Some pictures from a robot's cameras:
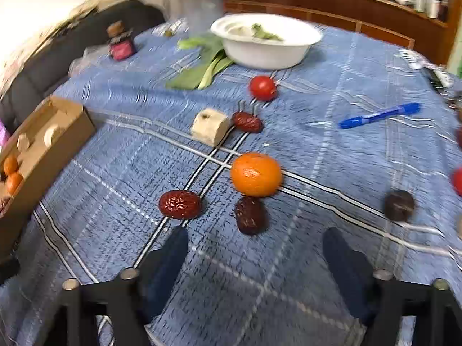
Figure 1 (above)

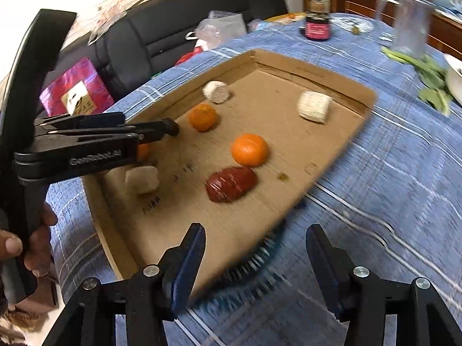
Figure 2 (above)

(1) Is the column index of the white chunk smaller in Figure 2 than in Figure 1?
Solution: No.
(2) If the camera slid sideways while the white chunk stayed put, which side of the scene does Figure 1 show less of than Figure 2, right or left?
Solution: Left.
